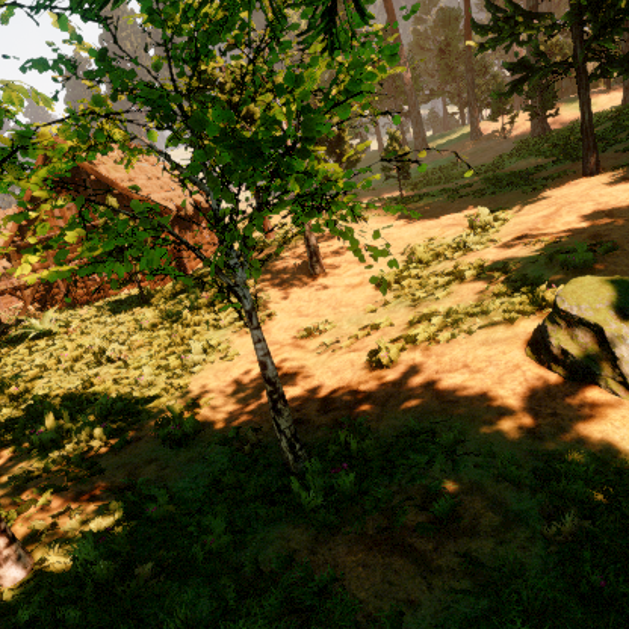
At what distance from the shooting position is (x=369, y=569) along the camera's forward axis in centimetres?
390

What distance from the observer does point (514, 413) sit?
549 cm

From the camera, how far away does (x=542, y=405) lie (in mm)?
5501

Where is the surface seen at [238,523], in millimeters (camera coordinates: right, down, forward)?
(-776, 2108, 4669)

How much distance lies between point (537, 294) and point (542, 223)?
504cm

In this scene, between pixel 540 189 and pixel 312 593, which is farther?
pixel 540 189

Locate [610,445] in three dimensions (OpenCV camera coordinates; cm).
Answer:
(281, 127, 482)

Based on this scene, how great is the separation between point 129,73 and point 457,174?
99.2ft

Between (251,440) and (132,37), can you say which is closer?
(251,440)

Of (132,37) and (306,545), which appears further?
(132,37)

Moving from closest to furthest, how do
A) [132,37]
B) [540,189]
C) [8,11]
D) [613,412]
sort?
[613,412] → [8,11] → [540,189] → [132,37]

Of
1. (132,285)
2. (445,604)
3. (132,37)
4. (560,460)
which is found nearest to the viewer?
(445,604)

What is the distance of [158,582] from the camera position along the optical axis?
419 cm

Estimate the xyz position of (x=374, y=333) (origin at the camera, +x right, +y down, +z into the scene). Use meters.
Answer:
(1.08, 0.38, 9.17)

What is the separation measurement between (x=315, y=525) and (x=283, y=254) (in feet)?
39.5

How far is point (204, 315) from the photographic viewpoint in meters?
13.3

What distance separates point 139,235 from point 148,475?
4296mm

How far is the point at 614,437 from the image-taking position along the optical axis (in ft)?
16.1

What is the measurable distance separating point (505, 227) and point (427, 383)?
7386mm

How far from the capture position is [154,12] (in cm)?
405

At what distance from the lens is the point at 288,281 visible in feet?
45.0

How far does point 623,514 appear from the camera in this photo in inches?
159

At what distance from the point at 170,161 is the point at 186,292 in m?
10.9
